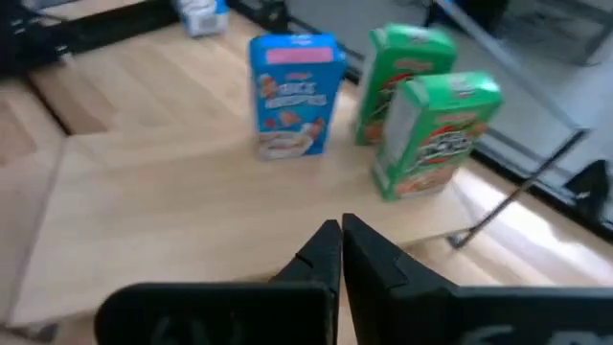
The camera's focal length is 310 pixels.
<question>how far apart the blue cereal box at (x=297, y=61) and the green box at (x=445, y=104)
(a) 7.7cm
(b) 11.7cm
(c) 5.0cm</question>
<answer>(b)</answer>
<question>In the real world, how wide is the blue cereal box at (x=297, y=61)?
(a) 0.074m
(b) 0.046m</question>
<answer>(a)</answer>
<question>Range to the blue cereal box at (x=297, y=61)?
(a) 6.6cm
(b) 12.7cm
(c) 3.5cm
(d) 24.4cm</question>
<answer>(d)</answer>
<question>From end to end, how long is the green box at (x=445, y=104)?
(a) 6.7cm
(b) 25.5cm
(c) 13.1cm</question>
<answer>(c)</answer>
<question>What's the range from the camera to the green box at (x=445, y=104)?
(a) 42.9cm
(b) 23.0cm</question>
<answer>(b)</answer>
